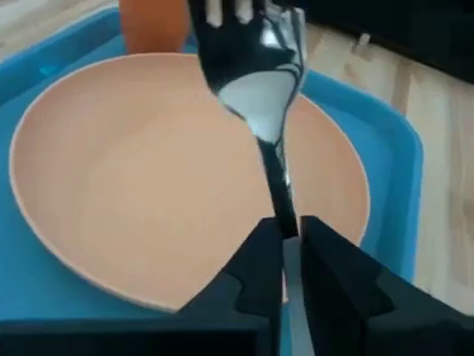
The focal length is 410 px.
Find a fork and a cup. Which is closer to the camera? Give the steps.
Fork: at (249, 50), depth ≈ 8.8 cm
Cup: at (155, 26), depth ≈ 37.8 cm
Compare the depths: 8.8 < 37.8
Closer: fork
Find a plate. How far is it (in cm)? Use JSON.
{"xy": [139, 184], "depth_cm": 30.6}
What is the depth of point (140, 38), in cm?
38.8
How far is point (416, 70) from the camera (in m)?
0.583
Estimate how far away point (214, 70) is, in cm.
8.8
